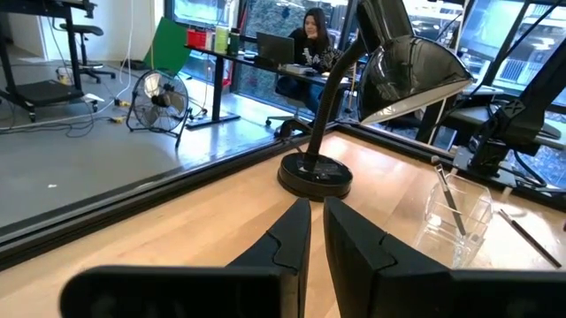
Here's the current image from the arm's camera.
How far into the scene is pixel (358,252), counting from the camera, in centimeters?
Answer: 6.4 cm
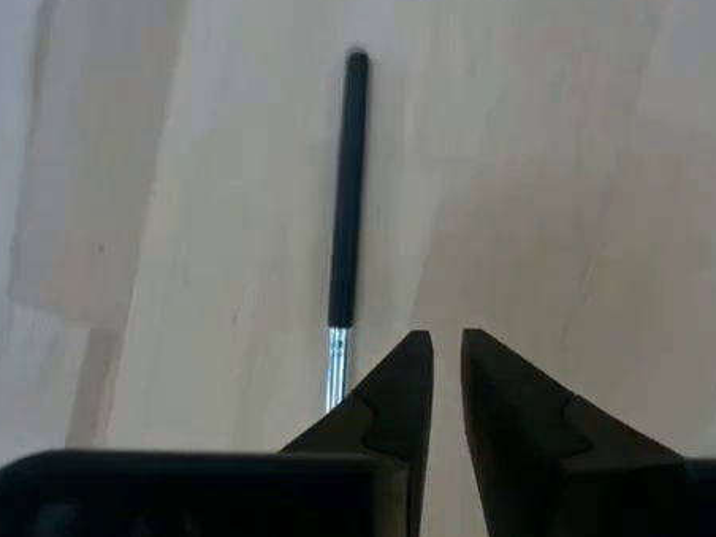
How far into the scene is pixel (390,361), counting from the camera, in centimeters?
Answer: 8.7 cm
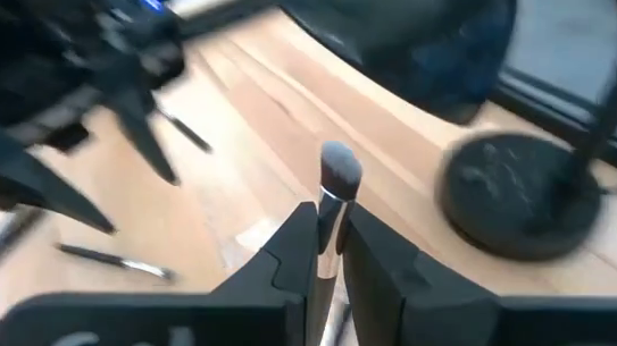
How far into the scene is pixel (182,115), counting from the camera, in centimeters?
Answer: 47.7 cm
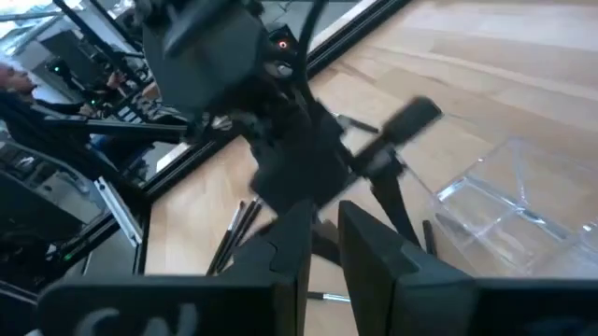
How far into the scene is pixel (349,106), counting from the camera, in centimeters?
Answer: 47.7 cm
